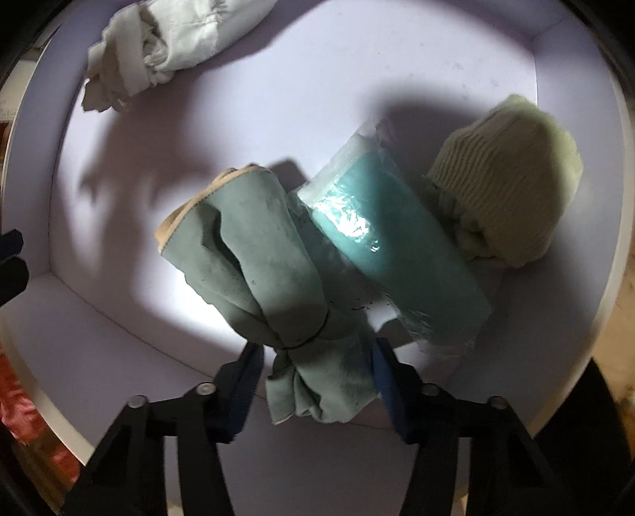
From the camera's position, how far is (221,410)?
0.212 ft

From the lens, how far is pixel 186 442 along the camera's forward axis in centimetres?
4.6

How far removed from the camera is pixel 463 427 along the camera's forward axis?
0.056 m
